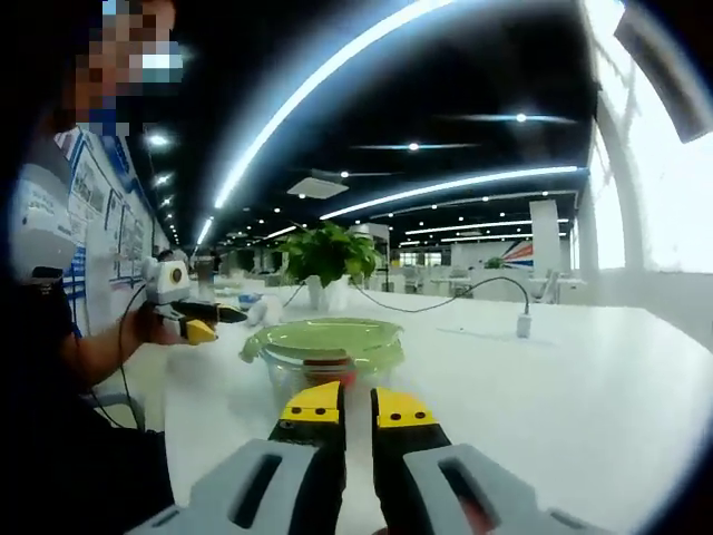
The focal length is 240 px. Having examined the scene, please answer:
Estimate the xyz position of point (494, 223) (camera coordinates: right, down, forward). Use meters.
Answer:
(3.163, -1.305, 5.288)

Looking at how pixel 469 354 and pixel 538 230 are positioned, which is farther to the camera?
pixel 538 230

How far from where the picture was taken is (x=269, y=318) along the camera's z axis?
0.578 metres

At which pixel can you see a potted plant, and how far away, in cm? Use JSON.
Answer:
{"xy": [324, 259], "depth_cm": 76.1}

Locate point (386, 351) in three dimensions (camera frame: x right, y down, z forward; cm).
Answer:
(1.6, 7.4, 21.9)

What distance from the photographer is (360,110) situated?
255.6 cm

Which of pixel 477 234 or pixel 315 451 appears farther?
pixel 477 234

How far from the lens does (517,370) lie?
0.284 metres

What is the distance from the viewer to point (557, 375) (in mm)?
236

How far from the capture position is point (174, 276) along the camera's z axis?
11.03 inches

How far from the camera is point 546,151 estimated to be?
2.715 metres

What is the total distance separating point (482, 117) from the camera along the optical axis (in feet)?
7.911

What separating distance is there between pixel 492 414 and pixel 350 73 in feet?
9.559

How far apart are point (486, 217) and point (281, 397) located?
622.6 centimetres

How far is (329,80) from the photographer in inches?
77.54

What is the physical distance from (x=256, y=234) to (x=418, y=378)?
6.295 meters

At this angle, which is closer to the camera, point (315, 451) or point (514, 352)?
point (315, 451)

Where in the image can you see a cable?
[474, 287]

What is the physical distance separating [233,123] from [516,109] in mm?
3860
